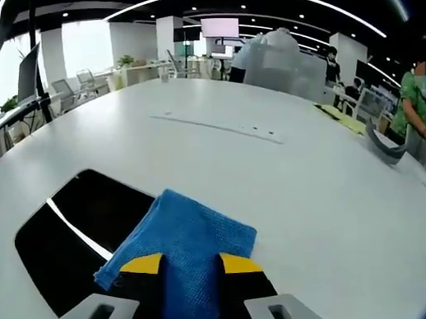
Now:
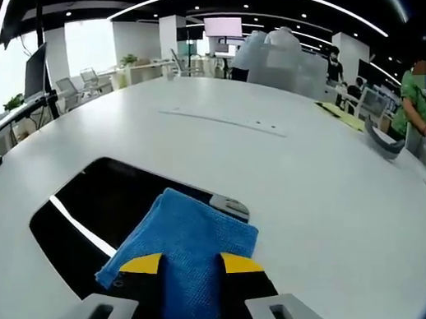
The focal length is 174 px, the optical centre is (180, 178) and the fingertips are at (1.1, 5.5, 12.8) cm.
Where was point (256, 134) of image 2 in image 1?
[252, 140]
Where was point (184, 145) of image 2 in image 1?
[176, 154]
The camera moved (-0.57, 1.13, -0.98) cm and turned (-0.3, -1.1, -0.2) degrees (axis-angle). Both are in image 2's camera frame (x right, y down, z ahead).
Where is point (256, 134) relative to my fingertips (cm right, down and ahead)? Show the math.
Same point in image 1: (252, 140)
Lens distortion: small
Corrected for the turn = (252, 140) rotated by (0.3, 1.1, 0.2) degrees = (256, 139)
Shift in y = 139 - 134 = 5 px, too small to triangulate
Estimated depth ≈ 30.5 cm
Right of the camera ≈ 14.6 cm
Down from the camera ≈ -8.5 cm
Offset = (right, down, depth) - fingertips = (14.6, -8.5, 30.5) - (1.1, 5.5, 12.8) = (13.5, -14.0, 17.7) cm
Between the fingers? no
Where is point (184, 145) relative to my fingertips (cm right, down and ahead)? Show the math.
Same point in image 1: (176, 154)
Lens distortion: small
Corrected for the turn = (176, 154) rotated by (0.3, 1.1, 0.2) degrees = (179, 153)
Shift in y = 153 - 145 = 8 px, too small to triangulate
Estimated depth ≈ 28.1 cm
Right of the camera ≈ 0.7 cm
Down from the camera ≈ -5.5 cm
Offset = (right, down, depth) - fingertips = (0.7, -5.5, 28.1) - (1.1, 5.5, 12.8) = (-0.4, -11.0, 15.3) cm
Between the fingers? no
